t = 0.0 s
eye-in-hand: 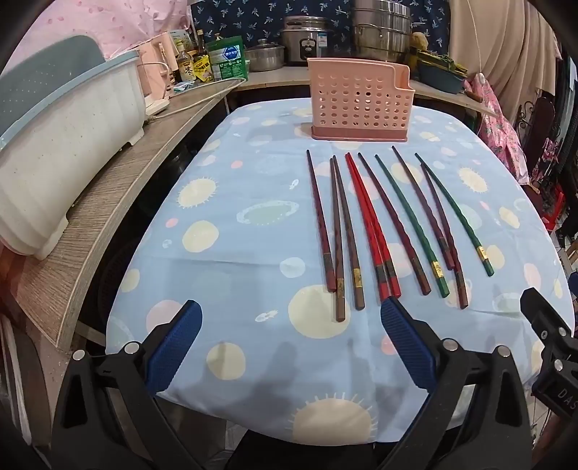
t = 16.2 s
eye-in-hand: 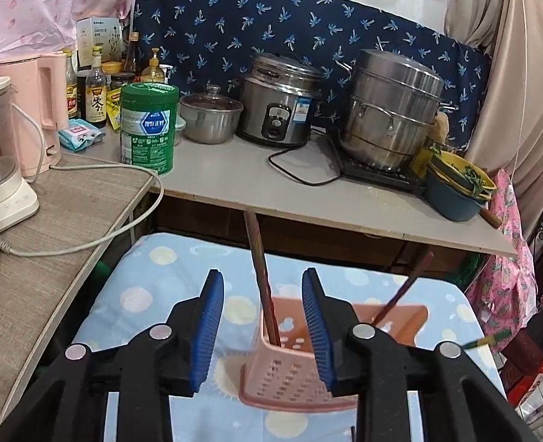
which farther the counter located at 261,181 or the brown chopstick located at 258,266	The counter.
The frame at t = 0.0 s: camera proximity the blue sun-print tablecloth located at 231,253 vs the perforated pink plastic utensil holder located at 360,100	The blue sun-print tablecloth.
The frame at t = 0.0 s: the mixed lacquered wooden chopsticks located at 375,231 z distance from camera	9.0 inches.
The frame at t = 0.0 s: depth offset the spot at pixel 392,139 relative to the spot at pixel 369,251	5.3 inches.
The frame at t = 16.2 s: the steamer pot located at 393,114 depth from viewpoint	26.6 inches.
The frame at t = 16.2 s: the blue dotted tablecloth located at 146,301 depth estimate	15.2 inches.
